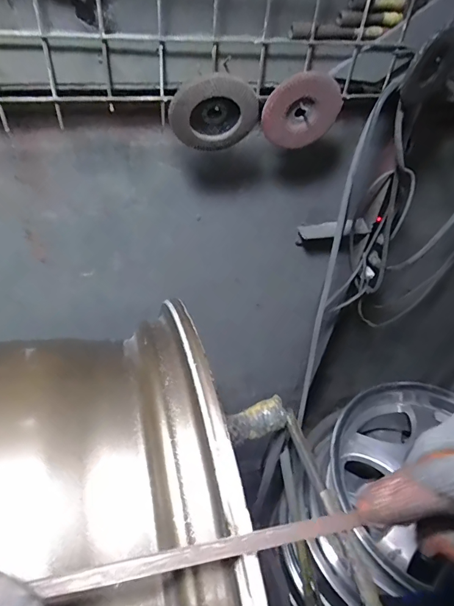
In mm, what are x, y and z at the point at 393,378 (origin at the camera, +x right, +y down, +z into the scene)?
(510, 231, 1217)

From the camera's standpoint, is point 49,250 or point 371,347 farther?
point 371,347

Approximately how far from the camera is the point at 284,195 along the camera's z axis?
0.613 m

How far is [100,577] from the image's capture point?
0.179m

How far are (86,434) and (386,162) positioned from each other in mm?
519

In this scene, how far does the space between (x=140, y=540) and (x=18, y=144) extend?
44.7 centimetres

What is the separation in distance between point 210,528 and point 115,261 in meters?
0.472

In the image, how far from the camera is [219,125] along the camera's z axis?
1.494 feet

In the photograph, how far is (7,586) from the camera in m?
0.160

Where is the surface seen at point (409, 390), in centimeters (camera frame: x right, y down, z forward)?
(40.9, 19.6, 88.7)

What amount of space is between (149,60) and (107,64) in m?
0.042

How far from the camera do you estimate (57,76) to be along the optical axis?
15.57 inches

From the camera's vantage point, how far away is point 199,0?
0.391m

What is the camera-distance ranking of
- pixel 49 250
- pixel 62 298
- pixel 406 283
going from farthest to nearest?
pixel 406 283
pixel 62 298
pixel 49 250

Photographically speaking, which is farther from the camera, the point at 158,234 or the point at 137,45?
the point at 158,234

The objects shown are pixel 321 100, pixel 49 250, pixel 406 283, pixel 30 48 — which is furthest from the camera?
pixel 406 283

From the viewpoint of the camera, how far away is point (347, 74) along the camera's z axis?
0.463m

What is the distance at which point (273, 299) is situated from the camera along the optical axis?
2.497 ft

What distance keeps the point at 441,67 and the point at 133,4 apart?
0.342 metres

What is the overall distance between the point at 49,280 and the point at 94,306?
86 mm

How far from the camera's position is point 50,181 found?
1.668 feet

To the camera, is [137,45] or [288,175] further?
[288,175]

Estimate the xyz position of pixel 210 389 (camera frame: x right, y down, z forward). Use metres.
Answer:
(-0.010, 0.054, 0.250)
